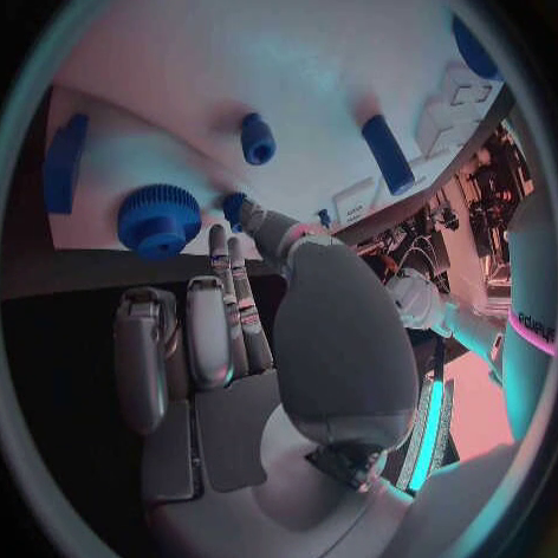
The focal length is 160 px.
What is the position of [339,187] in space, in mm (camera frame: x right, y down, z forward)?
(63, -76, 149)

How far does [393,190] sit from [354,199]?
0.12 m

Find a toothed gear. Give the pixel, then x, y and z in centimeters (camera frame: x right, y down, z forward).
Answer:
[157, 220], at (-7.7, -3.0, 8.2)

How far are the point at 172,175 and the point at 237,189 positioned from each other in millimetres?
49

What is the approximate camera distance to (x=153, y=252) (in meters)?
0.10

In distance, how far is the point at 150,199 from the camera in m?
0.07

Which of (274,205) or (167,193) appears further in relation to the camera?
(274,205)

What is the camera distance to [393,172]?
0.07m

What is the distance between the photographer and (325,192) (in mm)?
152

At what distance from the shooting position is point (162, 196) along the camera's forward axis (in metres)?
0.08

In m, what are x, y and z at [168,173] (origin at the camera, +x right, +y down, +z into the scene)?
(-0.065, -0.050, 0.073)

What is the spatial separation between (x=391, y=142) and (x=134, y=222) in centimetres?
15.8

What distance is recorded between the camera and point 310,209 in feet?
0.59

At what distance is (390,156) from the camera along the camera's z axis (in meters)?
0.07

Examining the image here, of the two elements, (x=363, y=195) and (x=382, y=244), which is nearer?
(x=363, y=195)

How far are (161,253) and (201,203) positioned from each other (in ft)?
0.15

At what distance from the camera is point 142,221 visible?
77mm
